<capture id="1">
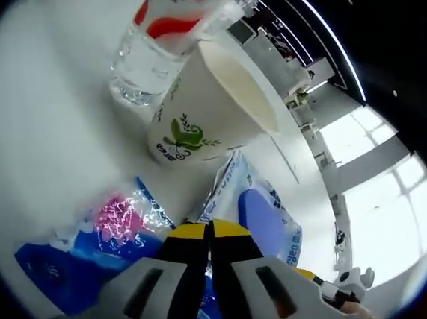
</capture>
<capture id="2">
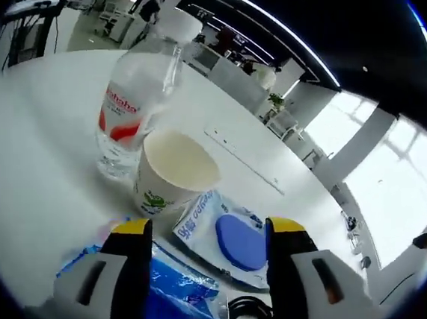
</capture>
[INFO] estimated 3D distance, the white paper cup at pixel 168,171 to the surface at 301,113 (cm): 533
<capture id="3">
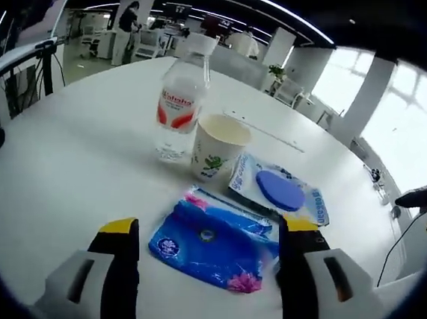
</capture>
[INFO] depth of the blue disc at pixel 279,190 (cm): 25
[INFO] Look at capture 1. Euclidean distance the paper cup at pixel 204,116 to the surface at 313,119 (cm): 338
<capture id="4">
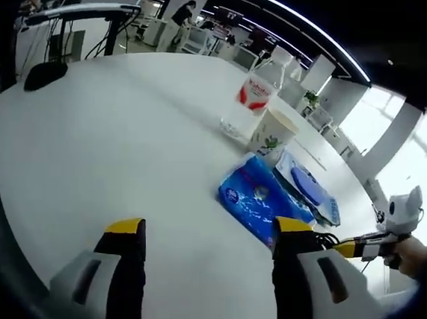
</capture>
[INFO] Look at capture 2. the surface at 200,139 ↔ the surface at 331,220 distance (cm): 79
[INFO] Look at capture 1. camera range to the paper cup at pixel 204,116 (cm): 7
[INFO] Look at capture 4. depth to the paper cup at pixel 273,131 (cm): 23
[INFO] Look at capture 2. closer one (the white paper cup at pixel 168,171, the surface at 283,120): white paper cup at pixel 168,171
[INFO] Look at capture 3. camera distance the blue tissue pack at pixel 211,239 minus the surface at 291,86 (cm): -252
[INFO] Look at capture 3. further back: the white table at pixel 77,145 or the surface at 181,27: surface at 181,27
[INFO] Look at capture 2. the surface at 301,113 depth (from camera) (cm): 434
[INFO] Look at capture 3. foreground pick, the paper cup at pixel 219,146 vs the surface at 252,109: paper cup at pixel 219,146
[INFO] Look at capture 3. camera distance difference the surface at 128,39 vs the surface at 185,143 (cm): 194
